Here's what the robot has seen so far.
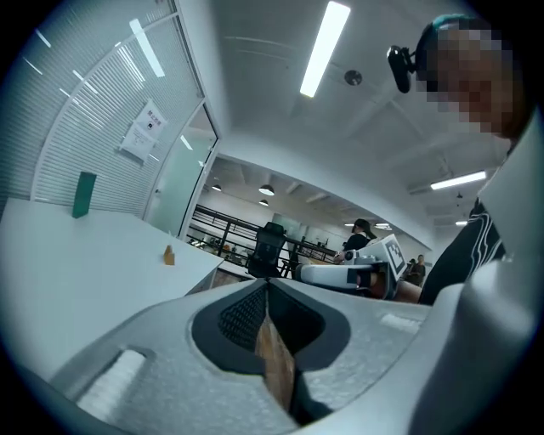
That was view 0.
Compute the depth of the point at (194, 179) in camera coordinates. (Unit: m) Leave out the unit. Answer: 2.00
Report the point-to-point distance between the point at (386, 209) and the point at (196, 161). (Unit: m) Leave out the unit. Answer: 4.46
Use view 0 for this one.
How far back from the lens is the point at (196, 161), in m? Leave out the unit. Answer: 1.88
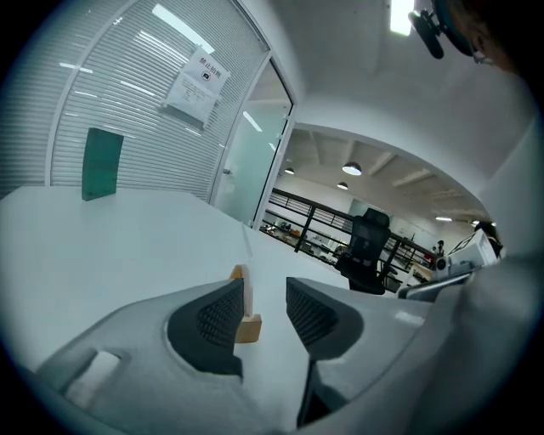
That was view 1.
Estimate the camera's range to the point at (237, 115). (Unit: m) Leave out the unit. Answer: 0.92
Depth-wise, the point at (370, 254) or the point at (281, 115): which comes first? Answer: point at (370, 254)
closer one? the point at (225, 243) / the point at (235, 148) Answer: point at (225, 243)
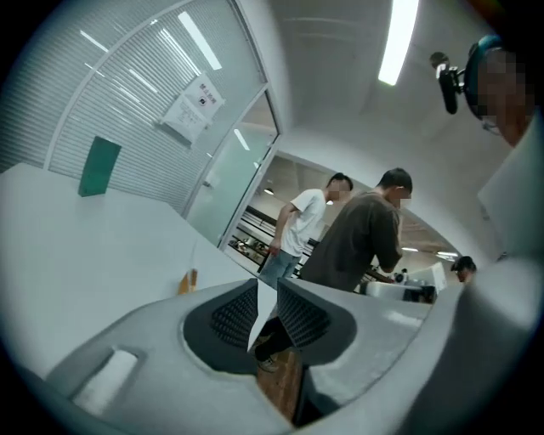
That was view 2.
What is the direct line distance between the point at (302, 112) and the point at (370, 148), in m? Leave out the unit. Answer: 1.50
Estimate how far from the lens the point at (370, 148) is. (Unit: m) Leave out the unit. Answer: 1.78
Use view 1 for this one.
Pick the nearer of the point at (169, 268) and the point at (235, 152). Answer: point at (169, 268)
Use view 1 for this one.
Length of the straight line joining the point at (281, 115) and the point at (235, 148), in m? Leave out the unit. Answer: 1.03
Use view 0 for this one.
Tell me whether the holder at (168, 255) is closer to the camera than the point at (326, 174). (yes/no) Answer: Yes.
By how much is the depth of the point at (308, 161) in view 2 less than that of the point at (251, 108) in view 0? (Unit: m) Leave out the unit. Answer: 0.44
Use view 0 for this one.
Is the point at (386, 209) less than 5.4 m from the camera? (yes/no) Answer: Yes.
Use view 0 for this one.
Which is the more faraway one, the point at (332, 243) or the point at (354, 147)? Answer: point at (332, 243)
